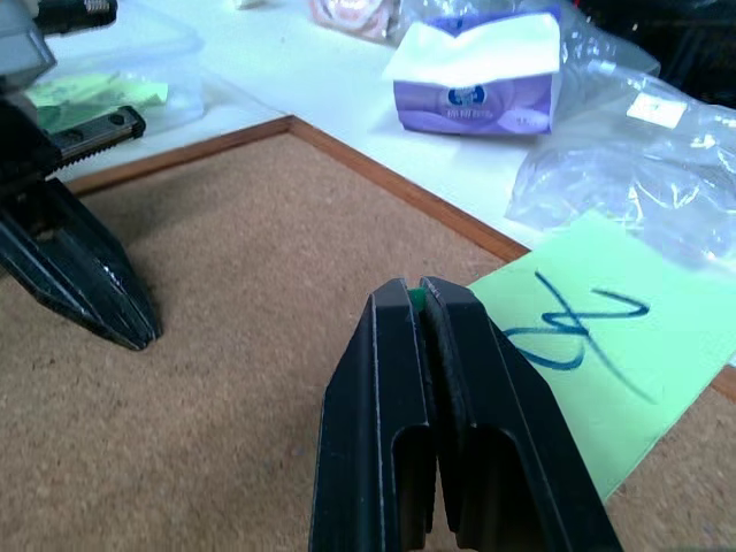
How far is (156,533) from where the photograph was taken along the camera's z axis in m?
0.136

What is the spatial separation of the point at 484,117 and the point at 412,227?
14.2 centimetres

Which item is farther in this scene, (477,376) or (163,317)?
(163,317)

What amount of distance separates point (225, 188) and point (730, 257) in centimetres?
30.6

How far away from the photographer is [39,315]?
0.193m

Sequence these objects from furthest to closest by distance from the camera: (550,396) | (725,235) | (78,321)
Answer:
(725,235) > (78,321) > (550,396)

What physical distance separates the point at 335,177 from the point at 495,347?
0.805 feet

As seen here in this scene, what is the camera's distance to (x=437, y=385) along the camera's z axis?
0.070 metres

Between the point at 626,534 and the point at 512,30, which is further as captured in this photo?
the point at 512,30

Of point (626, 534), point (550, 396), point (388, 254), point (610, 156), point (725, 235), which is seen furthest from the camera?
point (610, 156)

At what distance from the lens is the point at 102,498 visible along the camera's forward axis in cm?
14.2

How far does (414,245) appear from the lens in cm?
25.1

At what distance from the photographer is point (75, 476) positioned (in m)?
0.146

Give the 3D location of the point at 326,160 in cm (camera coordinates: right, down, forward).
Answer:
(-2.5, -8.0, 31.6)

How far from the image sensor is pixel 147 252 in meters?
0.229

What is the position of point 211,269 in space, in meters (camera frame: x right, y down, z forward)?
(-0.075, -0.003, 0.224)

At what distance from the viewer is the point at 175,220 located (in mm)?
251

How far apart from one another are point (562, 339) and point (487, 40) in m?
0.247

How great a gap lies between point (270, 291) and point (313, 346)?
39 millimetres

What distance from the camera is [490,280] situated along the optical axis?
0.215m

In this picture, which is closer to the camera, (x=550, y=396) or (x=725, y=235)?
(x=550, y=396)

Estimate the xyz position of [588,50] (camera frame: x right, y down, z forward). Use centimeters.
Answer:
(22.4, -22.4, 44.6)

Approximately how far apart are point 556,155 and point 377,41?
0.335 metres
